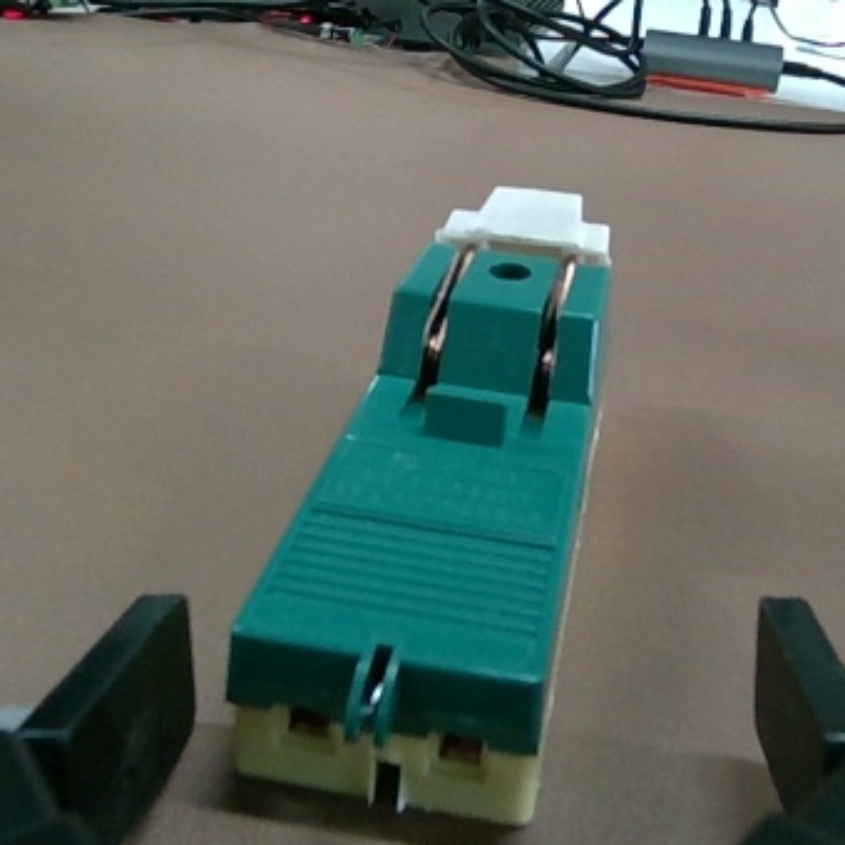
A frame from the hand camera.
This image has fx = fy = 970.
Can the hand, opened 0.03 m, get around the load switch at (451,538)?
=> no
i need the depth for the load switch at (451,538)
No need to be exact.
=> 0.15 m
